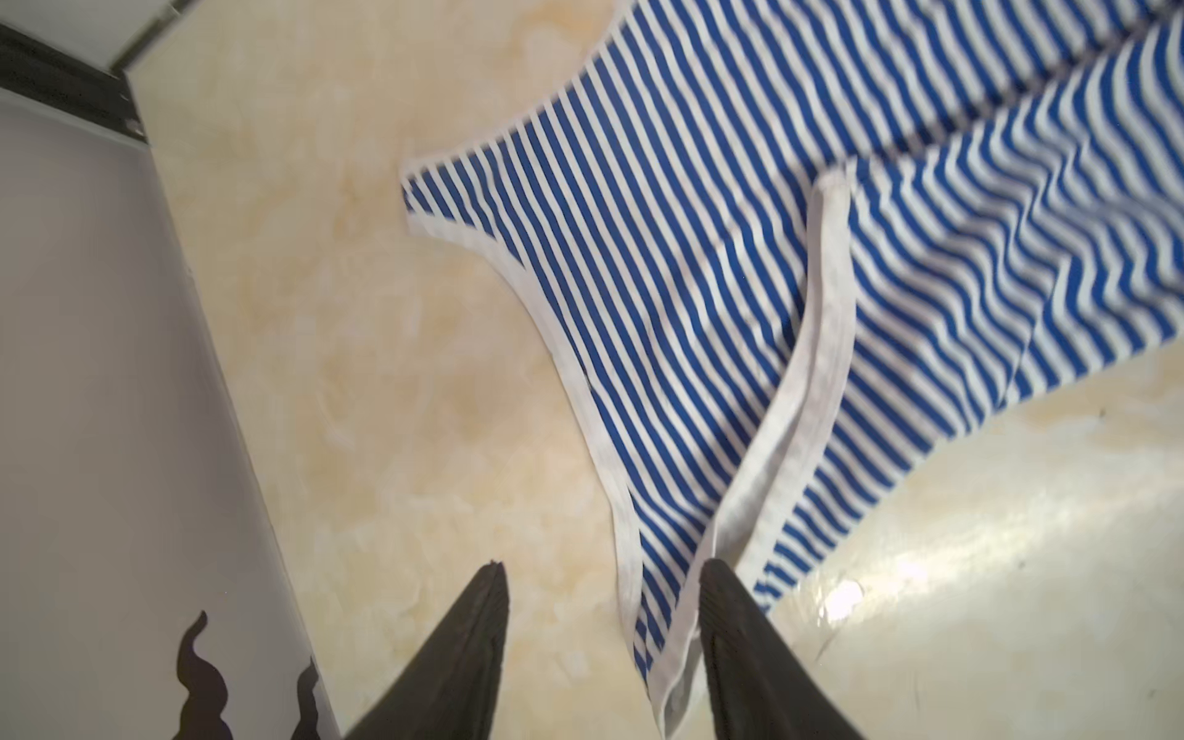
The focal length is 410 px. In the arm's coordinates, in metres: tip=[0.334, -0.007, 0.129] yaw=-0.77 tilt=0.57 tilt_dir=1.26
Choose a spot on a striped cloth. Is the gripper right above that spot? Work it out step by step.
Striped cloth: at (791, 322)
Going straight down, the gripper lands at: (659, 473)
Gap right in the image ≈ 0.063 m
Gap up in the image ≈ 0.069 m
Image right, in the arm's axes = (cos(yaw), sin(yaw)) = (cos(-0.77), sin(-0.77)) = (0.718, -0.696)
Image up, in the arm's axes = (-sin(yaw), cos(yaw)) = (0.696, 0.718)
Move = gap right * image right + gap up * image up = 0.063 * (0.718, -0.696) + 0.069 * (0.696, 0.718) = (0.093, 0.006) m
New position = tip + move = (0.334, -0.007) + (0.093, 0.006) = (0.427, -0.001) m
Distance to move = sqrt(0.093^2 + 0.006^2) = 0.093 m
Lined up (within 0.02 m)? 0.093 >= 0.02, so no
